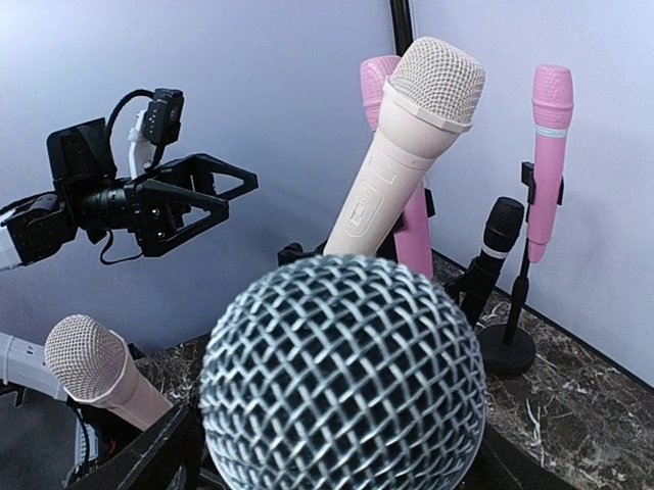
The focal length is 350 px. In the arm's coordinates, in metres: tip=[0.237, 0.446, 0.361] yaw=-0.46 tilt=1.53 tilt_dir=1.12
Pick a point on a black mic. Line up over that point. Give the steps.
Black mic: at (477, 281)
Going straight down, the gripper lands at: (318, 423)
Error right in the picture ≈ 0.188 m
Error up in the picture ≈ 0.292 m
Picture right, in the arm's axes = (cos(yaw), sin(yaw)) = (cos(-0.46), sin(-0.46)) = (0.896, -0.444)
Picture up, in the arm's axes = (-sin(yaw), cos(yaw)) = (0.444, 0.896)
Move = error right * picture right + error up * picture up = 0.188 * (0.896, -0.444) + 0.292 * (0.444, 0.896) = (0.298, 0.178) m
New position = tip + move = (0.237, 0.446) + (0.298, 0.178) = (0.535, 0.624) m
Length of the move = sqrt(0.298^2 + 0.178^2) = 0.347 m
Lined up to begin with (within 0.02 m)? 0.347 >= 0.02, so no
